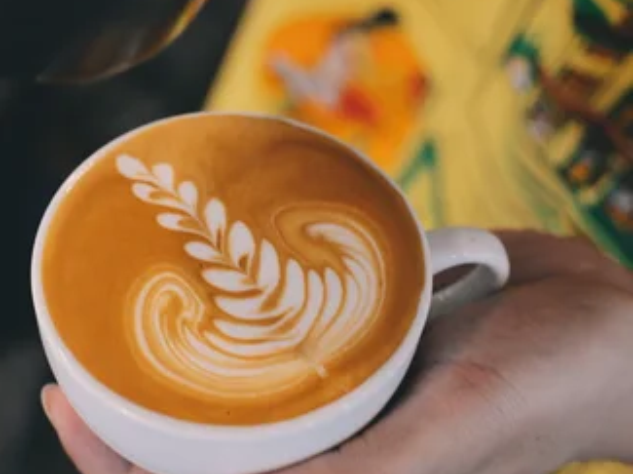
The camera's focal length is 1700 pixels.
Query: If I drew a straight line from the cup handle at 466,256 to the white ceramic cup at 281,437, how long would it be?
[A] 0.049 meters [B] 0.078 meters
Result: B
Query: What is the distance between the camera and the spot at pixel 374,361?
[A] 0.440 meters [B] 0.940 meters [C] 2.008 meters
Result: A
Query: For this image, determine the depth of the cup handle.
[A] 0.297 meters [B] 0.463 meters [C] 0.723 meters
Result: B
